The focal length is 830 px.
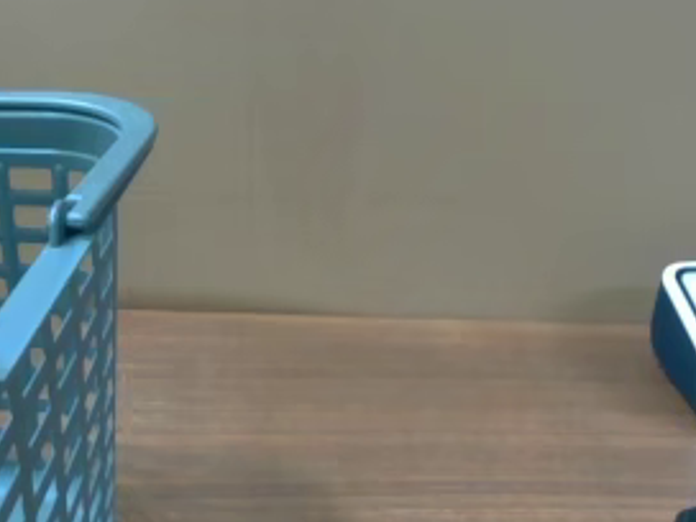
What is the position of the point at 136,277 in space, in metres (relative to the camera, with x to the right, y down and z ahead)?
(-0.201, 0.016, 0.780)

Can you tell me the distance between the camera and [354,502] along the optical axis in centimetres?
57.1

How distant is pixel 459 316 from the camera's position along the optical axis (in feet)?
2.596

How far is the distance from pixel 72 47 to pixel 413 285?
1.202 feet

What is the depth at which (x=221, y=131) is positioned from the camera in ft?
2.339

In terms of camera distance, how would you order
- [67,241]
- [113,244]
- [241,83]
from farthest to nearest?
1. [241,83]
2. [113,244]
3. [67,241]

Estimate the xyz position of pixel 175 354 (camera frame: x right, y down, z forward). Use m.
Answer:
(-0.152, 0.081, 0.721)

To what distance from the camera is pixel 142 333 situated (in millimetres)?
749

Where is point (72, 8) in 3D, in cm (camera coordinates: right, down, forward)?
(-22.7, -20.8, 66.6)

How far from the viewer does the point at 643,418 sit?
2.172ft

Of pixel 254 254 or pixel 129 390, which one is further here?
pixel 254 254

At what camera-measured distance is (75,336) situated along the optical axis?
1.144 ft

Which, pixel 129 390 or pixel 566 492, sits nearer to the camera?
pixel 566 492

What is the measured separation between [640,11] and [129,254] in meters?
0.487

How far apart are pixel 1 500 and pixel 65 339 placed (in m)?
0.074

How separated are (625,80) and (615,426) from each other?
0.908 ft

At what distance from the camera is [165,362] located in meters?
0.713

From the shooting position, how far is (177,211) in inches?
29.41

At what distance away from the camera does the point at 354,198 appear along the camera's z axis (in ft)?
2.423

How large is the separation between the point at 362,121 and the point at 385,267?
0.141 metres

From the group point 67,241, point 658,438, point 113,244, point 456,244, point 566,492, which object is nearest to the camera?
point 67,241

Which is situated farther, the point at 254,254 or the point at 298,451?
the point at 254,254

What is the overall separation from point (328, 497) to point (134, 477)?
139 mm
